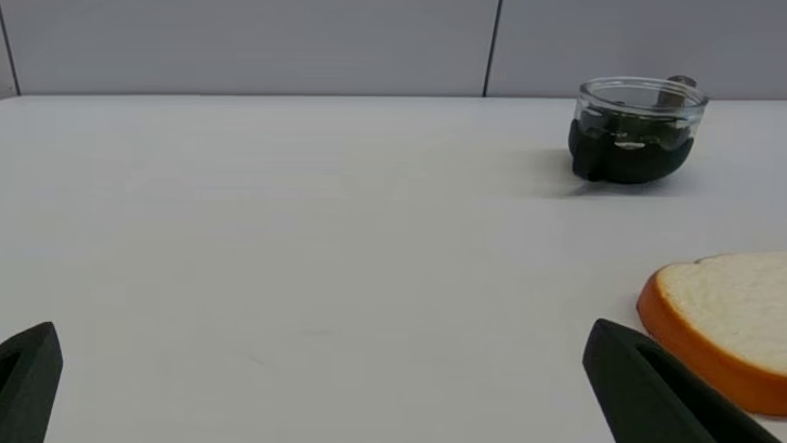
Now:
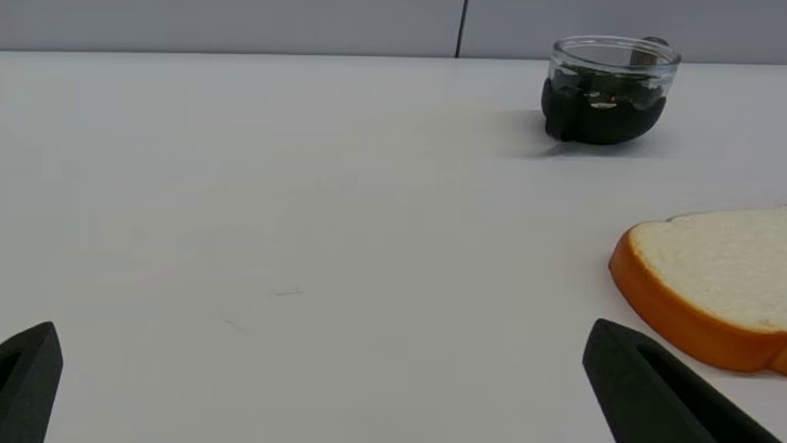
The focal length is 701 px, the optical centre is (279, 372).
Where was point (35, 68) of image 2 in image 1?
[74, 112]
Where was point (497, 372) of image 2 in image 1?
[524, 414]
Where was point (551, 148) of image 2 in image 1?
[578, 188]
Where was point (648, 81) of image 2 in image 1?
[676, 122]
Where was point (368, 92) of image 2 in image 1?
[397, 132]
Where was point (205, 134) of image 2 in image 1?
[237, 176]
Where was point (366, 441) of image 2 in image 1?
out of view
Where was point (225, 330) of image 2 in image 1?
[257, 371]
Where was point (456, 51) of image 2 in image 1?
[483, 90]
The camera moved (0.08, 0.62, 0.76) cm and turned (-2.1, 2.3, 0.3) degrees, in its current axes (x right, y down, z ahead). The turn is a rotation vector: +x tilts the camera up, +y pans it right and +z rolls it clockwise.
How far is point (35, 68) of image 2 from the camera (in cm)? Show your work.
In image 1: (74, 112)
Lens distortion: small
With the camera's turn undone = (74, 112) rotated by (2.1, -2.3, -0.3) degrees = (38, 80)
Parallax in y = 80 - 68 = 12 px
Pixels from centre = 80 - 372 = -292 px
Depth = (focal length × move down - pixels from centre × move ahead) / parallax = (701 × 0.62 - (-292) × 0.76) / 12 = (434.62 - (-221.92)) / 12 = 656.54 / 12 = 54.7 cm
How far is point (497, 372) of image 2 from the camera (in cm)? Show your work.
In image 1: (524, 414)
Lens distortion: small
With the camera's turn undone = (524, 414) rotated by (2.1, -2.3, -0.3) degrees = (493, 387)
Parallax in y = 387 - 372 = 15 px
Pixels from centre = 387 - 372 = 15 px
Depth = (focal length × move down - pixels from centre × move ahead) / parallax = (701 × 0.62 - 15 × 0.76) / 15 = (434.62 - 11.4) / 15 = 423.22 / 15 = 28.2 cm
